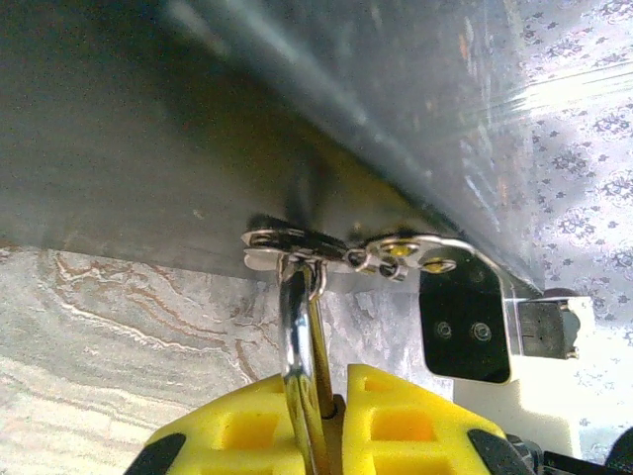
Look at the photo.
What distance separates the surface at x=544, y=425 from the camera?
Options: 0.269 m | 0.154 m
0.154 m
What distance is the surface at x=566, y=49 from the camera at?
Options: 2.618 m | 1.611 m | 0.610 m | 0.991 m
0.610 m
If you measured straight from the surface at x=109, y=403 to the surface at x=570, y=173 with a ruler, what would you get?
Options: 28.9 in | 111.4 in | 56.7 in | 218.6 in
28.9 in
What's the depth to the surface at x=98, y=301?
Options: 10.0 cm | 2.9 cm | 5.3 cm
10.0 cm
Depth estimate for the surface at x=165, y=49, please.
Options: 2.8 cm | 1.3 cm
2.8 cm
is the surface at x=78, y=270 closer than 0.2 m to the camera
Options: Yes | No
Yes
